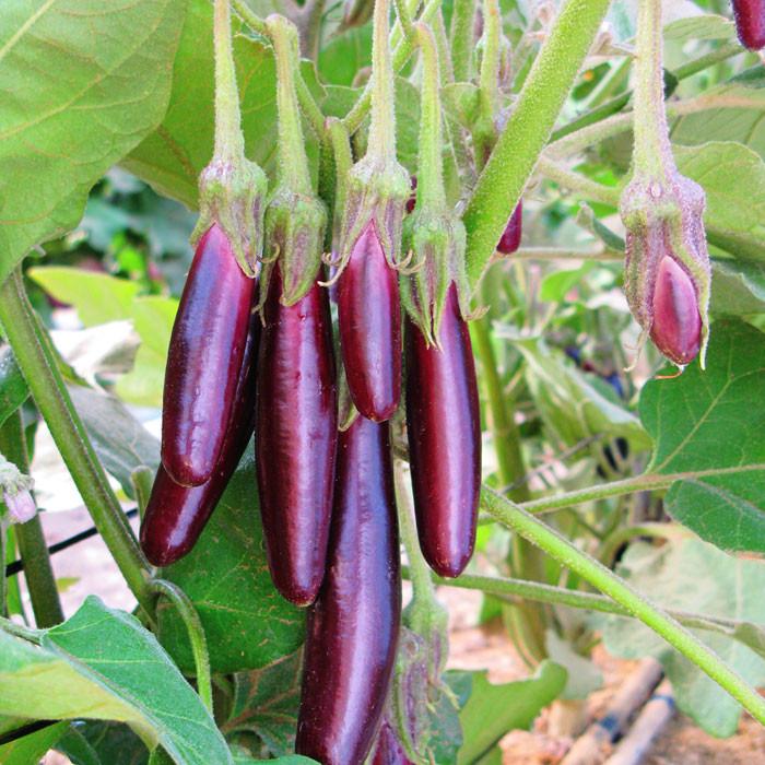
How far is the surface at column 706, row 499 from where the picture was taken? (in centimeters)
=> About 67.3 centimeters.
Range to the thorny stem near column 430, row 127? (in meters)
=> About 0.509 meters.
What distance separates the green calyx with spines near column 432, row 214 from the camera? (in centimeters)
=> About 50.2 centimeters.
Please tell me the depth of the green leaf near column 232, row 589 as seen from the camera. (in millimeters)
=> About 573 millimeters.
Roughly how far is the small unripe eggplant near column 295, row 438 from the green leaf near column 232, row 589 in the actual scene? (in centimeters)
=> About 10.5 centimeters.
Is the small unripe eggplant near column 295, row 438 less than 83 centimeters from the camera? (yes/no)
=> Yes.
